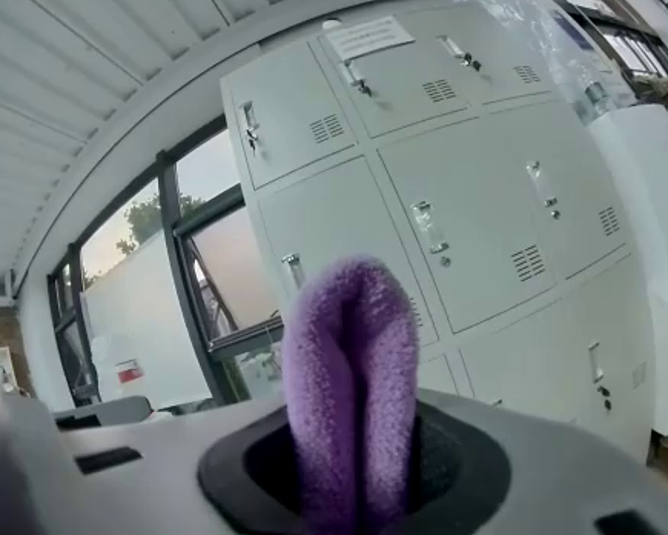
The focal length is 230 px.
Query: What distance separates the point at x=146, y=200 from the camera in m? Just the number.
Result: 1.61
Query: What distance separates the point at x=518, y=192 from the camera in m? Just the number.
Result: 0.40
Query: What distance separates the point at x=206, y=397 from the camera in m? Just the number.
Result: 1.40
